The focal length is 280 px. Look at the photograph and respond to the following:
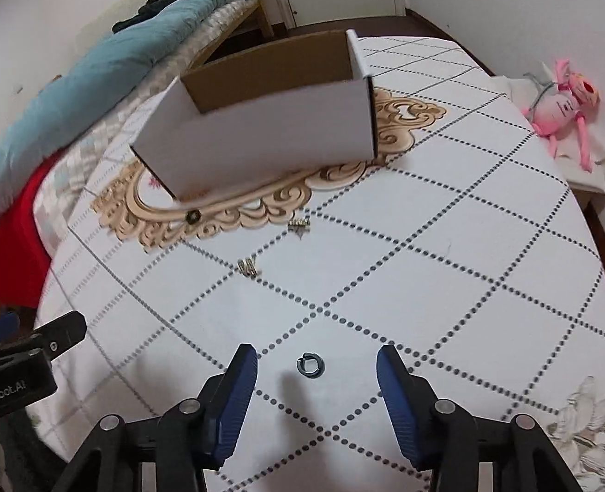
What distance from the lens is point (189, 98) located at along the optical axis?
0.26m

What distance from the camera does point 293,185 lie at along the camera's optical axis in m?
0.21

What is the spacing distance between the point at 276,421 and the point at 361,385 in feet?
0.16

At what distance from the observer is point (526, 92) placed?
543 millimetres

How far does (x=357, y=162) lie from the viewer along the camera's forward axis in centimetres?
20.7

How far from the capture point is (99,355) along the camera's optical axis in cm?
17.9

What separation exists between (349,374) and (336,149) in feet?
0.49

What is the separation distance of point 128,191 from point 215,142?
16.3 cm

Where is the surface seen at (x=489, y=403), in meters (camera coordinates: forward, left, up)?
(0.106, -0.096, -0.078)

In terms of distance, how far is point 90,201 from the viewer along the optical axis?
0.997ft

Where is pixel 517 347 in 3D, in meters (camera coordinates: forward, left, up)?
(0.116, -0.117, -0.052)

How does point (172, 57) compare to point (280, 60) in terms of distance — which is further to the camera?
point (172, 57)

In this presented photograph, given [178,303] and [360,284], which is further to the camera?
[178,303]

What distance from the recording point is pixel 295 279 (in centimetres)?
17.0

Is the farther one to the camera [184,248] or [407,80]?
[407,80]

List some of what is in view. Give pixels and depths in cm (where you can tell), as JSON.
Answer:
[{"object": "open cardboard box", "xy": [268, 117], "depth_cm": 17.3}, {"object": "table", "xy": [479, 251], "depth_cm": 14.9}, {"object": "small dark ring", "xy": [309, 364]}]

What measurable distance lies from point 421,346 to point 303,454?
0.276 feet

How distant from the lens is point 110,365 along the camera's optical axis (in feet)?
0.56
